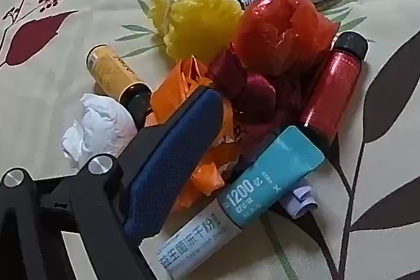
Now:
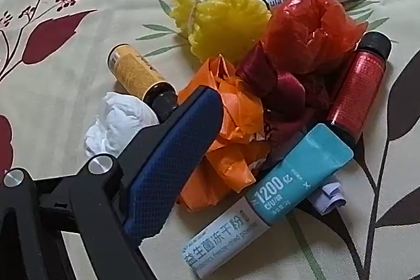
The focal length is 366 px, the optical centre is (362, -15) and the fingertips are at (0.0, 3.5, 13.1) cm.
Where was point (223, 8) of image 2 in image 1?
[196, 9]
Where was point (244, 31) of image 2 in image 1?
[217, 31]
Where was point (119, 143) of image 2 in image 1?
[93, 144]
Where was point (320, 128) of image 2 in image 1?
[291, 130]
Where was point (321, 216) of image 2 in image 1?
[294, 219]
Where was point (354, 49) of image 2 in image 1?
[328, 50]
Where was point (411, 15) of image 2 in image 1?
[389, 14]
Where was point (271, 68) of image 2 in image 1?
[241, 69]
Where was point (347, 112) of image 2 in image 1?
[320, 114]
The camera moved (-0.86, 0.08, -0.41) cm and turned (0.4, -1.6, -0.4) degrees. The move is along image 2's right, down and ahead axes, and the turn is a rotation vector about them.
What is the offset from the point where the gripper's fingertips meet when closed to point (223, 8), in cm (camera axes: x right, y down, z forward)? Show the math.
Same point in image 1: (196, 9)
Lens distortion: too large to triangulate
Depth by eye: about 19.0 cm
Right of the camera: about -7.6 cm
Down from the camera: about 1.3 cm
Offset = (right, down, depth) - fingertips = (-7.6, 1.3, 19.0) - (0.0, 3.5, 13.1) = (-7.6, -2.2, 5.9) cm
Between the fingers? no
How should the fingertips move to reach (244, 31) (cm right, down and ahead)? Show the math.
Same point in image 1: (217, 31)
Lens distortion: too large to triangulate
Depth by eye: about 20.1 cm
Right of the camera: about -6.8 cm
Down from the camera: about 2.6 cm
Offset = (right, down, depth) - fingertips = (-6.8, 2.6, 20.1) - (0.0, 3.5, 13.1) = (-6.8, -0.9, 7.0) cm
Between the fingers? no
